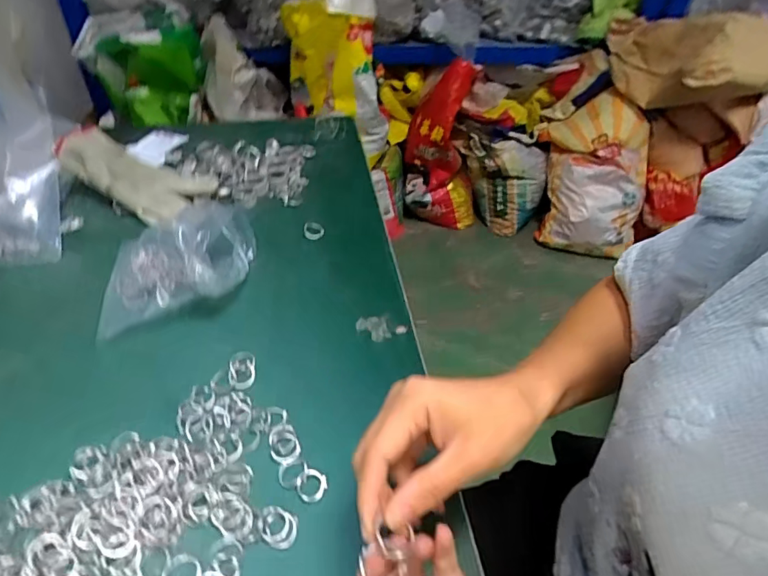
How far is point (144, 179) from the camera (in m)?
0.559
